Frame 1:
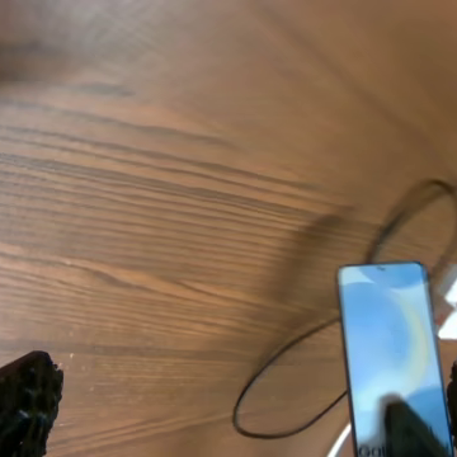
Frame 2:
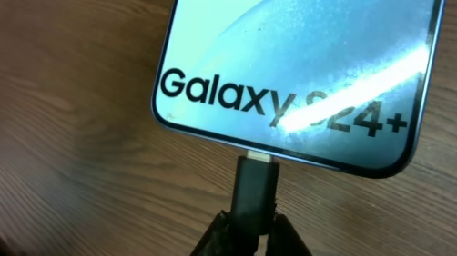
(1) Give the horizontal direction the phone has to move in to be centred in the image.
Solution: left
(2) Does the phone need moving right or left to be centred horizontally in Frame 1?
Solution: left
